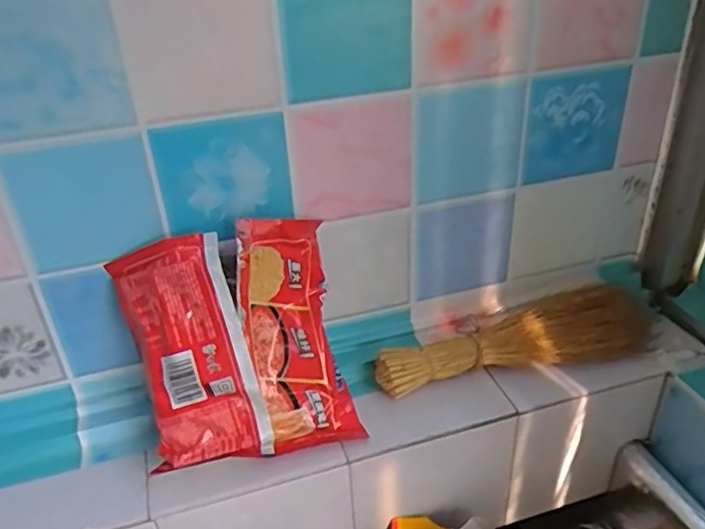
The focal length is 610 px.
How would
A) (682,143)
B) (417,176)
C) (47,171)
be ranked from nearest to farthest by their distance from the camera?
(47,171) < (417,176) < (682,143)

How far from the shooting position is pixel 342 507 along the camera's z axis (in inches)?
19.93

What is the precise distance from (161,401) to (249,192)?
0.171m

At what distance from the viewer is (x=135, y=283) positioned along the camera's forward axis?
454 millimetres

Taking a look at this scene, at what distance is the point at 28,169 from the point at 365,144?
24.5 cm

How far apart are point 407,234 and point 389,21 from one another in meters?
0.173

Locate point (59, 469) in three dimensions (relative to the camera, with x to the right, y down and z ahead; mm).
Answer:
(-235, 165, 491)

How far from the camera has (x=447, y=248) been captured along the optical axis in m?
0.552

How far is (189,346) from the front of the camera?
1.475 ft

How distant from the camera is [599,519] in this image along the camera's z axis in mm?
638

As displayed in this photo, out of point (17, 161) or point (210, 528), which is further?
point (210, 528)

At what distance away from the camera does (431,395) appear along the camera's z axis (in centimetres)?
53.3

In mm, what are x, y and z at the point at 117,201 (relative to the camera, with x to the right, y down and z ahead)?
(-196, -53, 510)

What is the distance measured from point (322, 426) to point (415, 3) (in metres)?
0.324

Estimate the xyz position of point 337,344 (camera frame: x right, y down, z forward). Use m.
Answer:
(-0.013, 0.073, 0.562)

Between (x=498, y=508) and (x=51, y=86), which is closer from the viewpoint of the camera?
(x=51, y=86)

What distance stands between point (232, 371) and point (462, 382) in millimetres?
206

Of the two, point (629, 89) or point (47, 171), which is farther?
point (629, 89)

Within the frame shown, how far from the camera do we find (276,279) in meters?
0.474

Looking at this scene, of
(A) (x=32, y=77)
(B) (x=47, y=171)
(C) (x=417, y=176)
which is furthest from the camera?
(C) (x=417, y=176)

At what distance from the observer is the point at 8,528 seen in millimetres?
443

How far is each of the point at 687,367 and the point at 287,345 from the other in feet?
1.198

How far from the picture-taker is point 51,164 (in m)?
0.434
